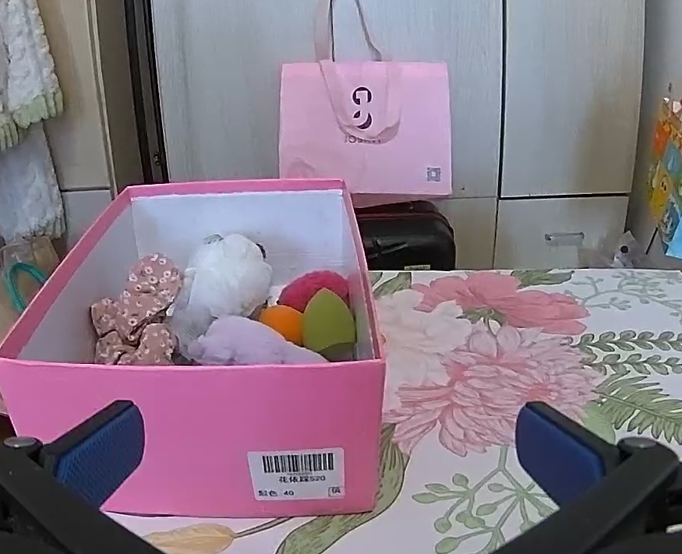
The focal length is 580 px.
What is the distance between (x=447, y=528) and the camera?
307 millimetres

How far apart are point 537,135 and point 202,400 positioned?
1103 millimetres

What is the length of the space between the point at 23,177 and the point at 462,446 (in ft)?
3.848

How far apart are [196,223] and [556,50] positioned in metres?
0.928

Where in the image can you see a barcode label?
[297, 474]

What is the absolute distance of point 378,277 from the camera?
23.20 inches

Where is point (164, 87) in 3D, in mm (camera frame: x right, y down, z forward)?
(-354, -381, 1093)

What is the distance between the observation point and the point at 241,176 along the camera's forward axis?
1.187 meters

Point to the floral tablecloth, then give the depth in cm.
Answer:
[514,365], 45.1 cm

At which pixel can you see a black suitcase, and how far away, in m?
(407, 234), 1.040 m

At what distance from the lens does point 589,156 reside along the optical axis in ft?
3.993

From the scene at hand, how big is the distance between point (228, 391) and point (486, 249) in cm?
111.0

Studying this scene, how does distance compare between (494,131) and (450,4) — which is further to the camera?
(494,131)

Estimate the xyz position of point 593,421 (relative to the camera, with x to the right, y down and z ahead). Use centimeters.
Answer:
(18.3, 10.4, 38.5)

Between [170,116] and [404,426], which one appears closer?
[404,426]

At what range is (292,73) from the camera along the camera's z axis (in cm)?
104.6

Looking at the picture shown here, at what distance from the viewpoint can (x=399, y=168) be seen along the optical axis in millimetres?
1043

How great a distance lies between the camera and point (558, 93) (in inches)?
45.22

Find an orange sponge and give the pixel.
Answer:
(280, 321)

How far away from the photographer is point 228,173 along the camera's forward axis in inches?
46.48
